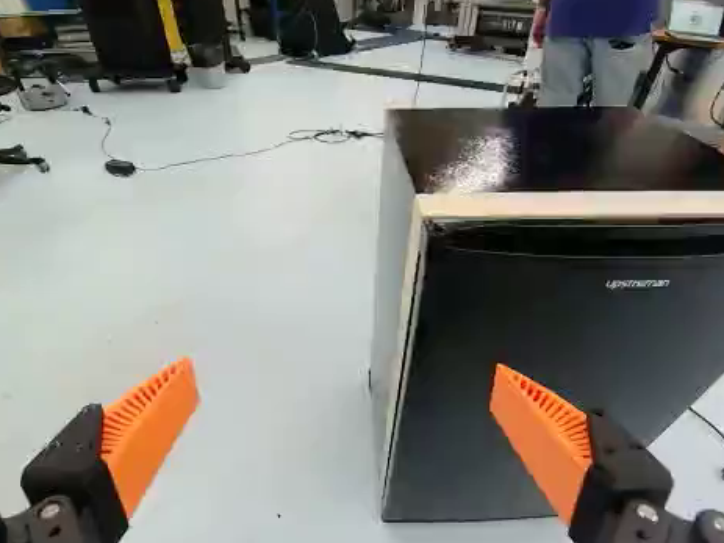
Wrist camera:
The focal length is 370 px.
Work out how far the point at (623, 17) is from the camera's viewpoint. 1556 mm from the camera.
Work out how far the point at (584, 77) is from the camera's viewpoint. 1777 mm from the camera.
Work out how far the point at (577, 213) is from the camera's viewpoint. 413 mm from the camera.
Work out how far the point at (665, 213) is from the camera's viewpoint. 417 mm from the camera.
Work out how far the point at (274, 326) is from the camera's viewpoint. 1311 mm from the camera.
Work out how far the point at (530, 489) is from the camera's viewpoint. 763 mm from the camera.
